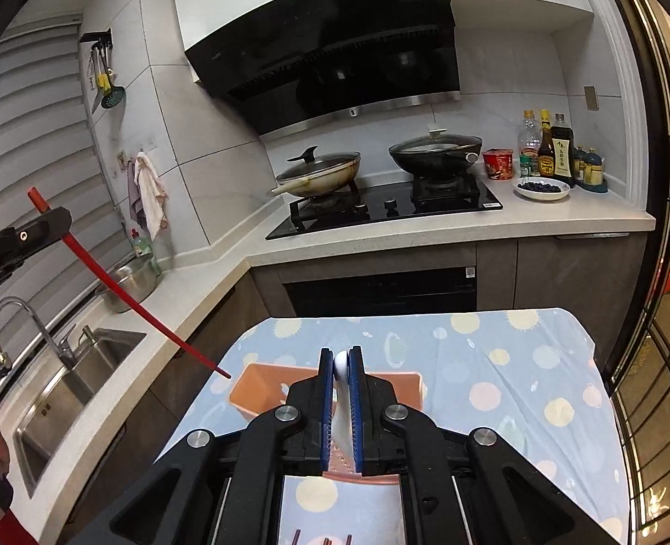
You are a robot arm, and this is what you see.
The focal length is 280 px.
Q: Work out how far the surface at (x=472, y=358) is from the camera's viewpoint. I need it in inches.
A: 15.1
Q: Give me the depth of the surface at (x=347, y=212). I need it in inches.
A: 37.0
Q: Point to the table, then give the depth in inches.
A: (x=501, y=369), 13.7 in
